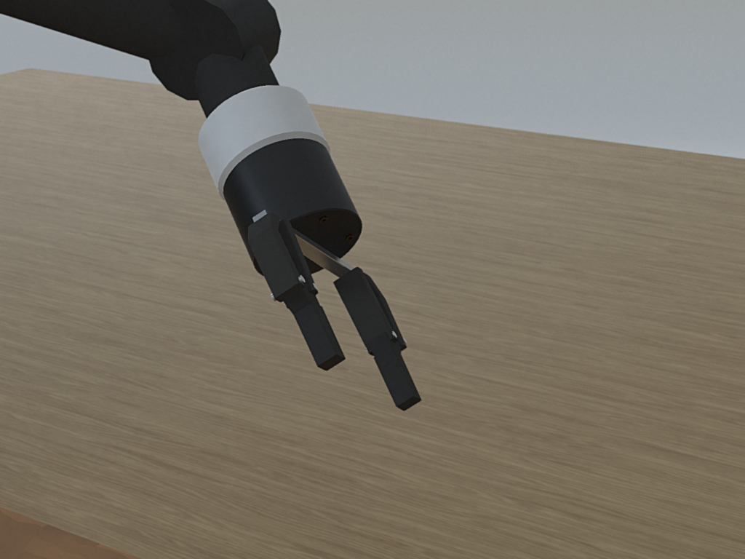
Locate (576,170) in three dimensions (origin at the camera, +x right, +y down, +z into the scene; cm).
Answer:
(67.9, -36.2, 530.4)

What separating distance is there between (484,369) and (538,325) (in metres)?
0.316

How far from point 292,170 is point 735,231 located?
12.476ft

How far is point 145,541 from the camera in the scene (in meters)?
2.880

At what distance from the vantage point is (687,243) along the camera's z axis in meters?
4.488

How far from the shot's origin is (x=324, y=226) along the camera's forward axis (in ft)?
3.088

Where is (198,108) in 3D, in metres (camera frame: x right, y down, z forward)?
(-0.703, -0.691, 6.455)

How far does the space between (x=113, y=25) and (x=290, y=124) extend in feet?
0.429

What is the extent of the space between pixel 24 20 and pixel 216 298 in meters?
3.199

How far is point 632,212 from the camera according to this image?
189.02 inches

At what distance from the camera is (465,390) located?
3509 millimetres

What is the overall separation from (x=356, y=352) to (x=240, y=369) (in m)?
0.281

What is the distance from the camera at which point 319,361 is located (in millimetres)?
860

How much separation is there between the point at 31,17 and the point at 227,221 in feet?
12.775

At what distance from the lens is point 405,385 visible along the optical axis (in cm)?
94.7

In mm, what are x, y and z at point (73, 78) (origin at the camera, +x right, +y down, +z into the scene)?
(-1349, -907, 7180)

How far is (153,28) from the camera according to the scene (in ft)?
3.248

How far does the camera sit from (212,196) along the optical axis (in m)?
5.150
